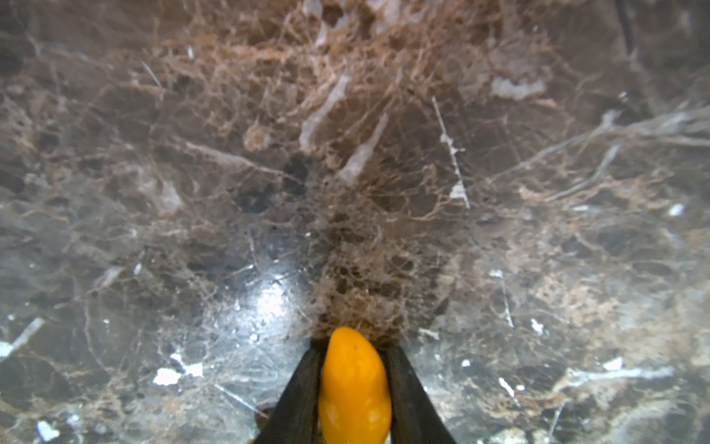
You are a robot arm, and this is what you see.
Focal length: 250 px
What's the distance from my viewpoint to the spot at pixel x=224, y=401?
103 millimetres.
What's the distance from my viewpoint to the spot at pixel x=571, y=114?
76 millimetres.
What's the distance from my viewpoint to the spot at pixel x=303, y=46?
72 millimetres.
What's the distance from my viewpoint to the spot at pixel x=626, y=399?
102 millimetres.
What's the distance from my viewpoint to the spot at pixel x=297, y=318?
93 millimetres.
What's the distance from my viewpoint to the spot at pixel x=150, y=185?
81 millimetres.
